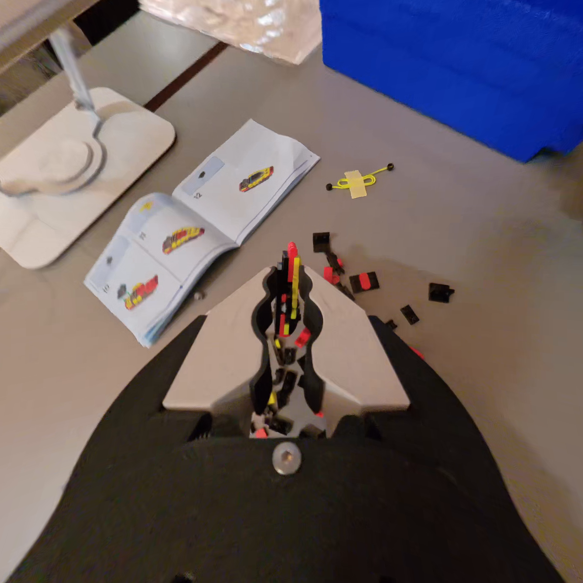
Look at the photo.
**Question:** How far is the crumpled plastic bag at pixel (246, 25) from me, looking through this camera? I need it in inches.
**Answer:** 13.7 in

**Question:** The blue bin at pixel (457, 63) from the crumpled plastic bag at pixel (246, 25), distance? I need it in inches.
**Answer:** 12.0 in

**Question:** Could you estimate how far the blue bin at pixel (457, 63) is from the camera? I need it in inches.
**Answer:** 8.7 in

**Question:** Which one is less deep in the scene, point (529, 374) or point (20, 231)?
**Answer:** point (529, 374)

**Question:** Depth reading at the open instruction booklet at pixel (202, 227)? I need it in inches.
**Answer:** 9.4 in

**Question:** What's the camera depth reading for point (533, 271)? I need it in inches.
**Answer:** 8.6 in

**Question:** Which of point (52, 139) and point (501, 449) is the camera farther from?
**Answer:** point (52, 139)

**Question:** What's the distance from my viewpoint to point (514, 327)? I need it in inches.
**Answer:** 8.1 in

